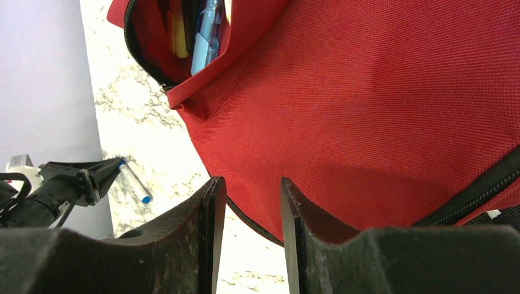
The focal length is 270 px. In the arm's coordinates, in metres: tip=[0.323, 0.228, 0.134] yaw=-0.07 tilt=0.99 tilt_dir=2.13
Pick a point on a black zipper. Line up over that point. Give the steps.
Black zipper: at (499, 177)
Going straight down, the gripper lands at: (316, 164)
Gap right in the picture: about 0.103 m
Gap up in the picture: about 0.013 m (as if seen from straight overhead; perspective puts the point's pixel below the landing spot)
Picture right, in the arm's axes = (cos(yaw), sin(yaw)) = (cos(-0.07), sin(-0.07)) = (0.998, -0.070)
Picture up, in the arm's axes = (-sin(yaw), cos(yaw)) = (0.070, 0.998)
Move = gap right * picture right + gap up * picture up = 0.103 * (0.998, -0.070) + 0.013 * (0.070, 0.998) = (0.104, 0.006) m
Goal = tip + move = (0.323, 0.228) + (0.104, 0.006) = (0.427, 0.234) m
Distance to move = sqrt(0.104^2 + 0.006^2) = 0.104 m
Already lined up (within 0.02 m)? 0.104 >= 0.02, so no
